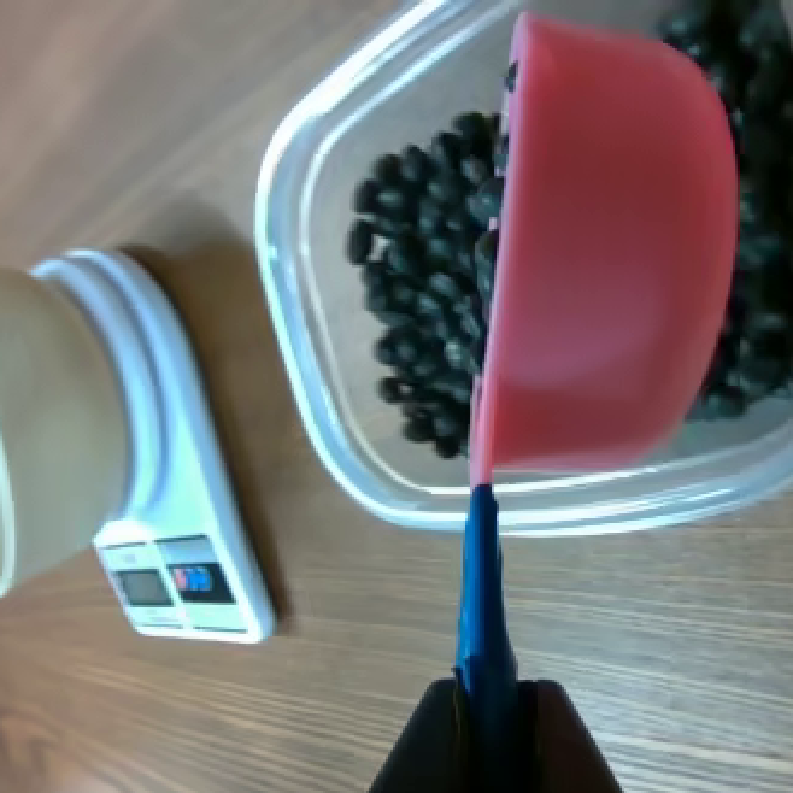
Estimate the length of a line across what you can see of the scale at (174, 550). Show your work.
Physical size ≈ 21.5 cm
Edges: (80, 251), (203, 639)
Size in the image = sqrt((203 - 80)^2 + (639 - 251)^2) = 407 px
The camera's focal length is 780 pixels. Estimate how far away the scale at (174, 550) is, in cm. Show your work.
Depth = focal length * physical size / size in the image = 780 * 21.5 / 407 = 41.2 cm
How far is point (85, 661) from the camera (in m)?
0.616
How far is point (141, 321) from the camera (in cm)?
37.8
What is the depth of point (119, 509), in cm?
39.3
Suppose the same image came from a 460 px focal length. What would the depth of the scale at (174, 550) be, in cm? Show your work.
Depth = focal length * physical size / size in the image = 460 * 21.5 / 407 = 24.3 cm
